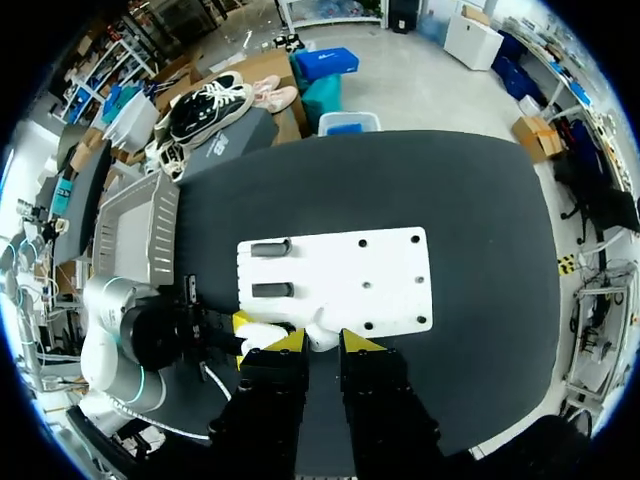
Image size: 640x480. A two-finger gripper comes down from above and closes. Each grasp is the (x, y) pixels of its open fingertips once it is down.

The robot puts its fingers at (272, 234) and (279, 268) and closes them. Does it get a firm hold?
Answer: Yes

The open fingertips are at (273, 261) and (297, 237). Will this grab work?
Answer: No

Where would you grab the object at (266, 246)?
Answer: [[275, 237], [276, 264]]

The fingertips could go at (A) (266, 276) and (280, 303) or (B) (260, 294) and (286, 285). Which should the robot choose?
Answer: A

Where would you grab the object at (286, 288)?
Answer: [[276, 275], [278, 303]]

